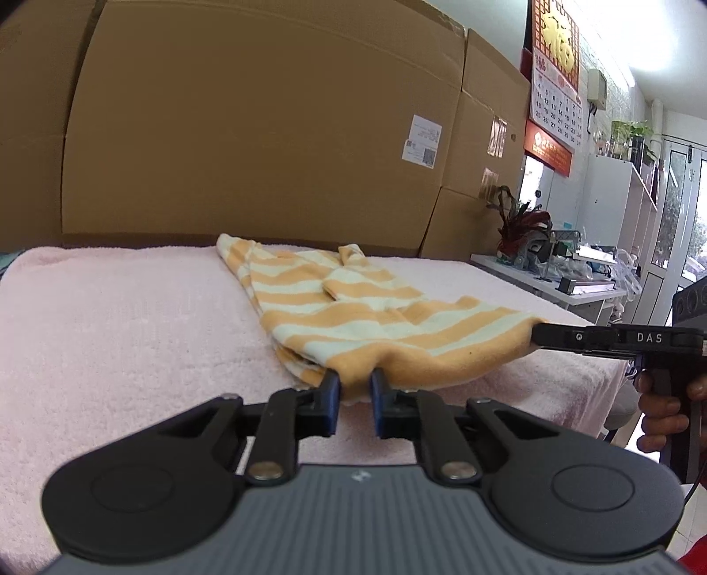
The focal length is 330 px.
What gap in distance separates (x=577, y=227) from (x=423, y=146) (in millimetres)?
882

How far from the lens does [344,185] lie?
526 millimetres

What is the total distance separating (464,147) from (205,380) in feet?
2.115

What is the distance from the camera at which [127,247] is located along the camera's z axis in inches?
15.43

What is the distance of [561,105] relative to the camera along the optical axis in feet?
2.559

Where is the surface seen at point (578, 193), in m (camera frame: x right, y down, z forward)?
(0.814, -0.384, 1.024)

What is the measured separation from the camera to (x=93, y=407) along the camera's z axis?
0.129 meters

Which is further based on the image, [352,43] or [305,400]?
[352,43]

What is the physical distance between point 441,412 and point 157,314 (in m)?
0.253

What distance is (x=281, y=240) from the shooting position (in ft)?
1.697

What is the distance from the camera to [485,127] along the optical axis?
2.088 ft

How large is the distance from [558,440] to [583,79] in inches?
54.90

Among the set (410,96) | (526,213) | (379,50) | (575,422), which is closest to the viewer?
(575,422)

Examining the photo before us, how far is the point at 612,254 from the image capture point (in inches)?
31.89

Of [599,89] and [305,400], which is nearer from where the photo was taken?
[305,400]

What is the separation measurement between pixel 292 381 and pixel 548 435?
6.43 inches

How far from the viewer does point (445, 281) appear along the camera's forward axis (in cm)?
49.8

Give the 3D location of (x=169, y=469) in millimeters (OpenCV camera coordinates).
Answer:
(-41, 37, 53)

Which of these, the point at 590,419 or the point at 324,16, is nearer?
the point at 590,419

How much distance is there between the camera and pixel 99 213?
0.346 meters

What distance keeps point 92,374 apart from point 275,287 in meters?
0.190

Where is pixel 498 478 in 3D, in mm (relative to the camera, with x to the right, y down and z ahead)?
(27, 37, 55)

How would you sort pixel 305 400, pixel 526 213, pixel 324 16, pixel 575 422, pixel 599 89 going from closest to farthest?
1. pixel 305 400
2. pixel 575 422
3. pixel 324 16
4. pixel 526 213
5. pixel 599 89
